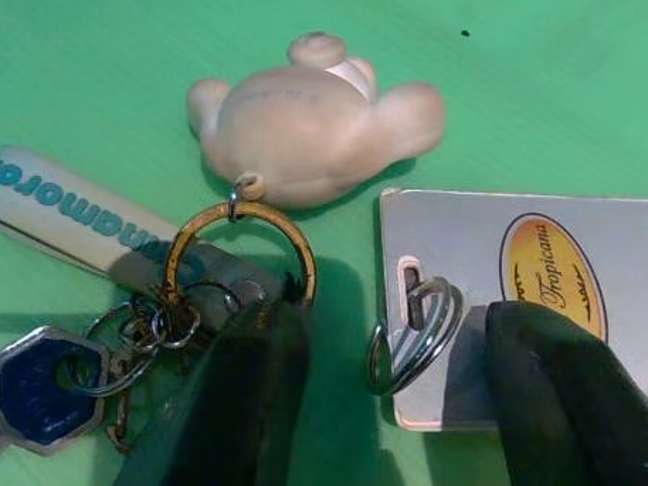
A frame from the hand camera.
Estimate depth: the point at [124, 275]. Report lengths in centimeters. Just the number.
11
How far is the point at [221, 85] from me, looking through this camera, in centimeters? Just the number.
13
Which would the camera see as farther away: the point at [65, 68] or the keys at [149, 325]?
point at [65, 68]
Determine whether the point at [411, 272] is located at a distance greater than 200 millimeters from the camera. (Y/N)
N
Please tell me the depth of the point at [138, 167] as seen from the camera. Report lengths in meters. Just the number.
0.14
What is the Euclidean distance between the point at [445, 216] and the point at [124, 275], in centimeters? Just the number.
7
